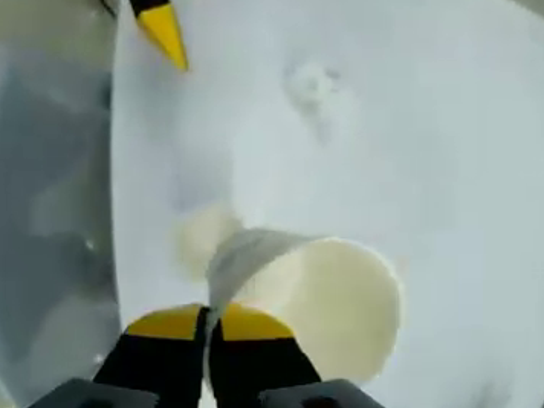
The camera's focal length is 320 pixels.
Q1. Does the point at (289, 213) lie beyond 1000 millimeters of the camera? (yes/no)
A1. No

Q2. What distance separates the point at (407, 372) from the camera (mm)?
A2. 473 millimeters

Q3. Quick one: depth of the point at (37, 350) (mm)?
A3. 284 millimeters

Q4. Tell me: the point at (384, 376) or the point at (118, 179), which is nearer the camera?
A4. The point at (118, 179)

Q5. Camera-to-point at (327, 90) range (mm)?
A5. 371 millimeters

